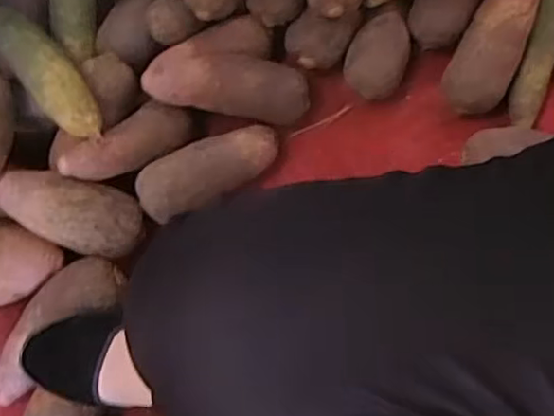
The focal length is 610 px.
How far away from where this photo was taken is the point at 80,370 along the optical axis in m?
0.590

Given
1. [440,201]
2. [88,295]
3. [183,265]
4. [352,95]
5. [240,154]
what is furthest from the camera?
[352,95]

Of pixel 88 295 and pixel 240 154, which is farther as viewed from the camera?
pixel 240 154

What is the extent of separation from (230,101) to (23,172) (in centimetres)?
23.9

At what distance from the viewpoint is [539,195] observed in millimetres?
340

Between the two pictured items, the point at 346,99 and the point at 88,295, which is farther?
the point at 346,99

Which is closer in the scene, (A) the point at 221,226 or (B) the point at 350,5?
(A) the point at 221,226

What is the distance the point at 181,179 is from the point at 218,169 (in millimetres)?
44

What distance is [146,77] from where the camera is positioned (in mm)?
684

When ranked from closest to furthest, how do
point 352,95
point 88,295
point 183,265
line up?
1. point 183,265
2. point 88,295
3. point 352,95

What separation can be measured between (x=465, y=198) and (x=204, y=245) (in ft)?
0.454

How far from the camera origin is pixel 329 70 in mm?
775

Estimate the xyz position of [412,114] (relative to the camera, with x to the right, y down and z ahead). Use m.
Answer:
(0.169, -0.117, 0.762)

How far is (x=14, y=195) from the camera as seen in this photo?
646 mm

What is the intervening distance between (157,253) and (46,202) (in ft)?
1.331

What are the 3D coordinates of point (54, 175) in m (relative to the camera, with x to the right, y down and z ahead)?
(-0.242, -0.035, 0.669)

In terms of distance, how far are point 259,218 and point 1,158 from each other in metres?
0.473

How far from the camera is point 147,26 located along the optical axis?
2.397 ft

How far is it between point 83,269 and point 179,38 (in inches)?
11.68

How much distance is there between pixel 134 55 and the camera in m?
0.746

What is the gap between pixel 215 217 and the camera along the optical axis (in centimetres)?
29.4

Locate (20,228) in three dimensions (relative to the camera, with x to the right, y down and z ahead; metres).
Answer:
(-0.280, 0.022, 0.673)

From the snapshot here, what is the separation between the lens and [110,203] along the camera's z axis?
2.203 ft
